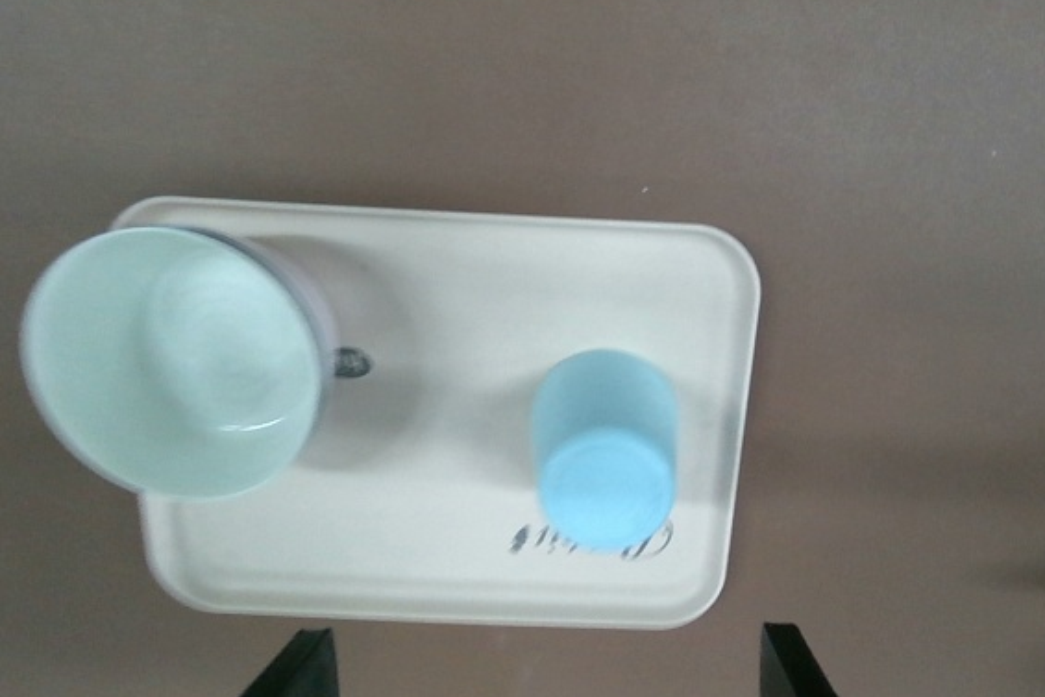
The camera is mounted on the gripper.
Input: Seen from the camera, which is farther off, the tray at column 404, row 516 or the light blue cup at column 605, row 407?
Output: tray
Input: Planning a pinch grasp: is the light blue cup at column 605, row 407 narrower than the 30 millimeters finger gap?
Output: No
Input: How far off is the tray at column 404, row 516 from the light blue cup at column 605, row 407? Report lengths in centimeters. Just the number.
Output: 14.6
